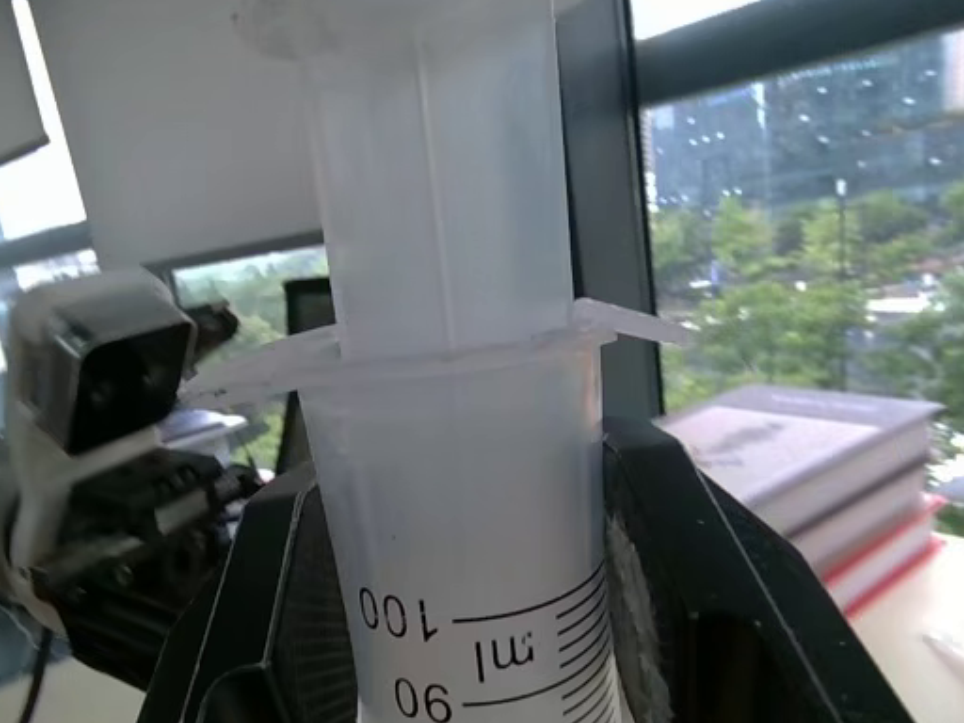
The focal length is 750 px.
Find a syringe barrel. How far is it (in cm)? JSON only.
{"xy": [458, 477], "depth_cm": 7.6}
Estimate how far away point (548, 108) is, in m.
0.073
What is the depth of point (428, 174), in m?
0.071
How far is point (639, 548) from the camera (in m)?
0.075
